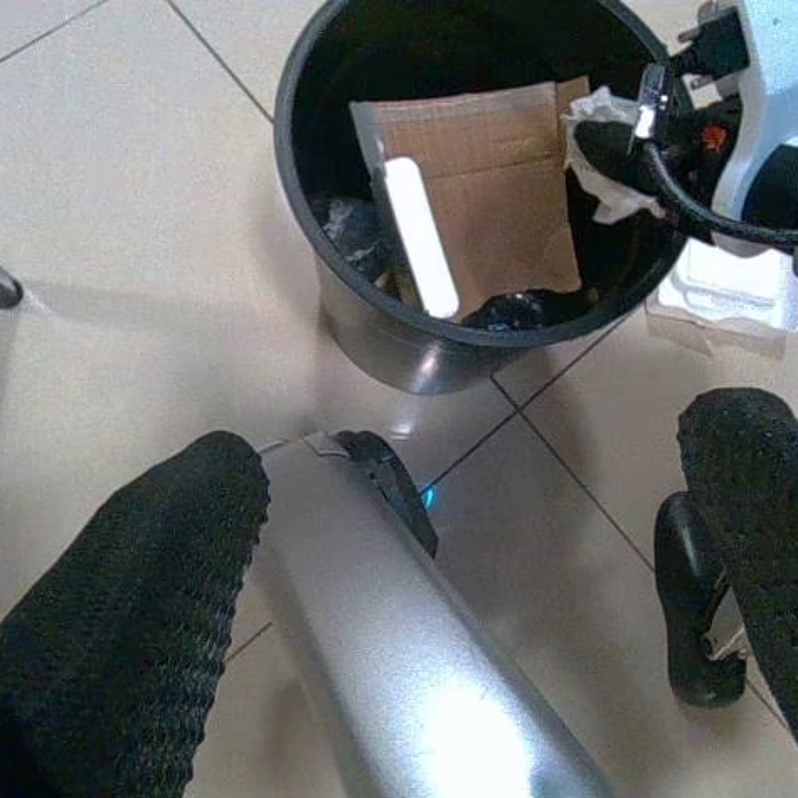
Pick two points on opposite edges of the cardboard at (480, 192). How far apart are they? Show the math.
True size: about 14.4 cm
Opposite edges: (469, 95), (492, 296)
Size in the image = sqrt((492 - 469)^2 + (296 - 95)^2) = 202 px
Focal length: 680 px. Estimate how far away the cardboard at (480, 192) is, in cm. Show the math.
Distance from the camera = focal length * true size / size in the image = 680 * 14.4 / 202 = 48.5 cm
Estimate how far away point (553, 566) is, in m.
0.635
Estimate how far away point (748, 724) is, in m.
0.633
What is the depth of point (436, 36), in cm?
49.5
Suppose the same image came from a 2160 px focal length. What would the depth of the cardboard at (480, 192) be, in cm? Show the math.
Distance from the camera = focal length * true size / size in the image = 2160 * 14.4 / 202 = 154.0 cm
